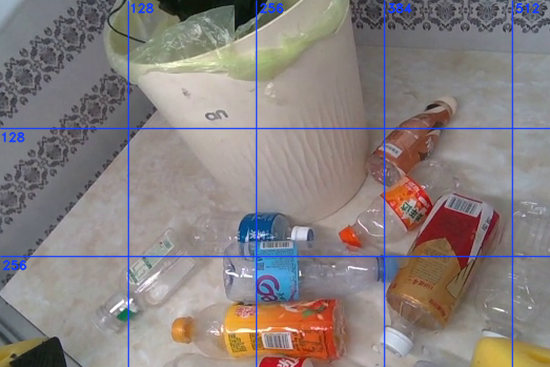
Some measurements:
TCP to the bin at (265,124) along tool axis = 33.7 centimeters
